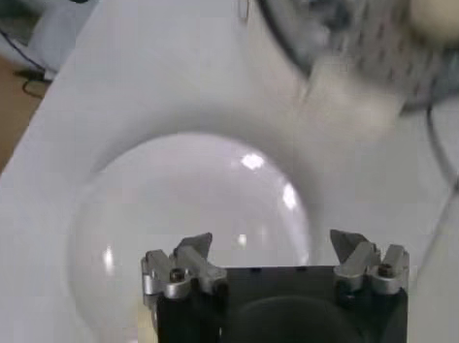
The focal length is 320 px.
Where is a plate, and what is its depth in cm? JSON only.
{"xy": [191, 185], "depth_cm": 43.1}
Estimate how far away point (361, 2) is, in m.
0.319
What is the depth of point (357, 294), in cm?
14.8
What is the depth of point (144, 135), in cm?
42.1
